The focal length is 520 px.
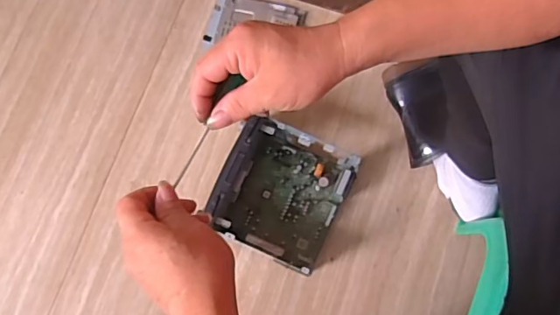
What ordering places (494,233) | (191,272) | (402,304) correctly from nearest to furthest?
1. (191,272)
2. (494,233)
3. (402,304)

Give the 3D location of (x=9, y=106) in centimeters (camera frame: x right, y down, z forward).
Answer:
(-46.0, -8.7, 88.0)

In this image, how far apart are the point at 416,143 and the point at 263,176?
0.798 feet

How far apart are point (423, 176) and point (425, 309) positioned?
0.205 m

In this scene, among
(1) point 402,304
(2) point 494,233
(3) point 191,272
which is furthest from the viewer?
(1) point 402,304

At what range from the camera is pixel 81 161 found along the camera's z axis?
33.50 inches

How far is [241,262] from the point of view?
2.648ft

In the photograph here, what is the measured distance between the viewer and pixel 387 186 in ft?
2.713

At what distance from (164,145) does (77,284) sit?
0.837ft

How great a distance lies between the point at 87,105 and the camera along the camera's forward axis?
0.868 meters

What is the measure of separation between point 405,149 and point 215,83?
0.504 m

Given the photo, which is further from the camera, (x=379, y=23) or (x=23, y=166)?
(x=23, y=166)

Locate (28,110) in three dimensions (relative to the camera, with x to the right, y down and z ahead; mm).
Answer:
(-421, -78, 866)

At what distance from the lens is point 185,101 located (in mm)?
868

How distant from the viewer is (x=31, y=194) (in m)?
0.838

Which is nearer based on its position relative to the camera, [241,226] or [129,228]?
[129,228]

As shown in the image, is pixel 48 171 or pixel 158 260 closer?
pixel 158 260

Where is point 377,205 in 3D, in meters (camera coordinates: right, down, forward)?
(0.155, 0.076, 0.822)

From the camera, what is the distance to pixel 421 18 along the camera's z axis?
15.29 inches

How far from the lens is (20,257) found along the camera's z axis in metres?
0.818

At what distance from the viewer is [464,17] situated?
393 mm

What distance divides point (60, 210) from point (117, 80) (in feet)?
0.770

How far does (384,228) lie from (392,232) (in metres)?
0.013
